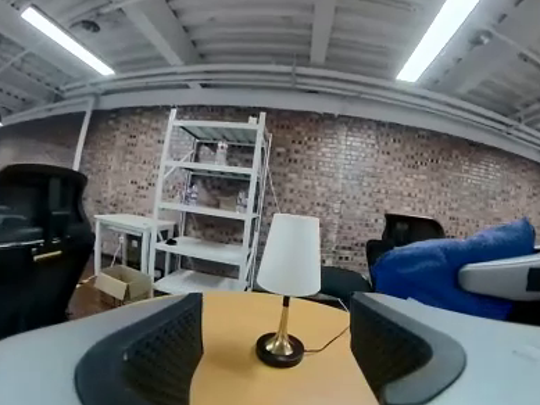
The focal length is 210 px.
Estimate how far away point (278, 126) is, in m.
2.487
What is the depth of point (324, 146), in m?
2.448
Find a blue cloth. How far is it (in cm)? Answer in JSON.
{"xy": [422, 269], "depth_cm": 17.0}
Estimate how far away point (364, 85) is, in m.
2.048
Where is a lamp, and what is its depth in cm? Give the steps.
Pixel: (290, 262)
Edges: (266, 290), (316, 291)
Size in pixels = sqrt((316 - 266)**2 + (291 - 290)**2) = 50 px
True size ~ 11.2 cm
Depth = focal length * true size / size in pixels = 210 * 11.2 / 50 = 47.0 cm
